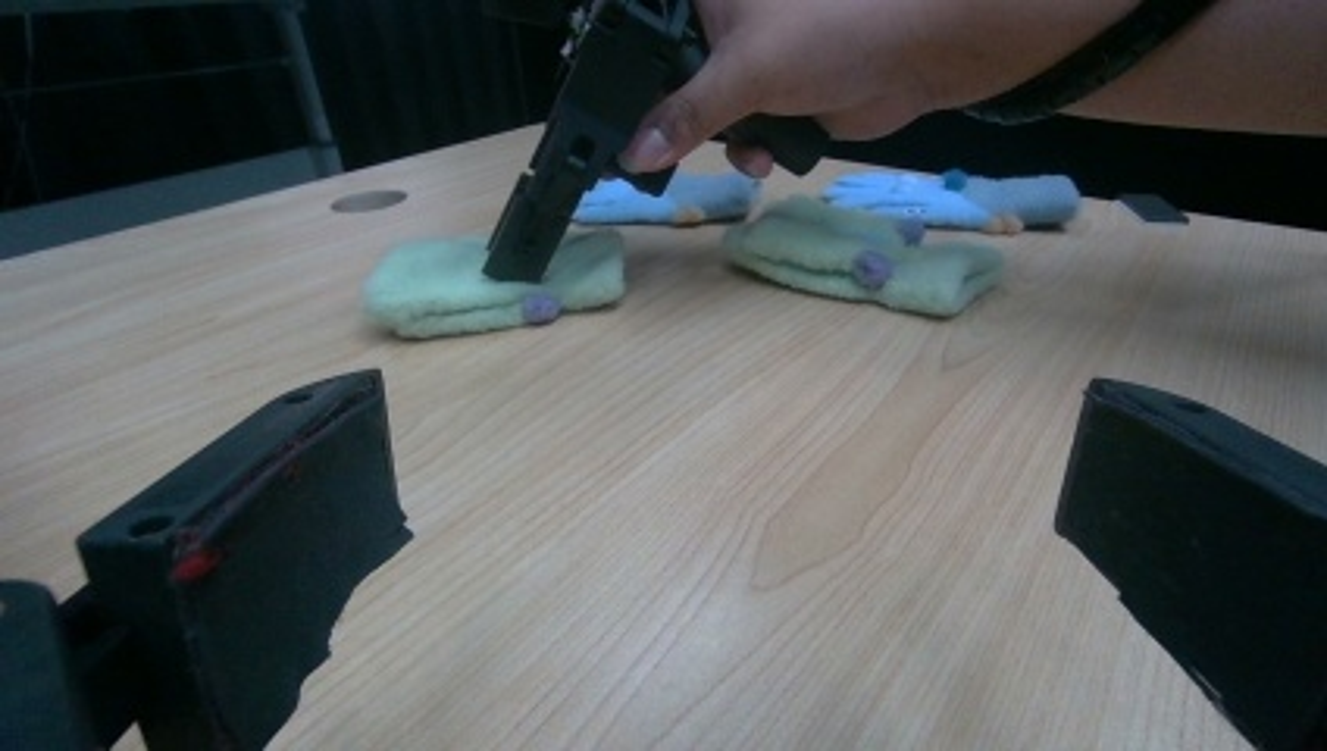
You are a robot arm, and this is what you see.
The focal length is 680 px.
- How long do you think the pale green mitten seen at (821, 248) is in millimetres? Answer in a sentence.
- From one end to the other, the pale green mitten seen at (821, 248) is roughly 112 millimeters.
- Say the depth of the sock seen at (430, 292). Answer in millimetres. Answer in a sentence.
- The z-distance from the camera to the sock seen at (430, 292) is 279 millimeters.
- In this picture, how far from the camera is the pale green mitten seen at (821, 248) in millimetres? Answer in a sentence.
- The estimated depth of the pale green mitten seen at (821, 248) from the camera is 298 millimeters.
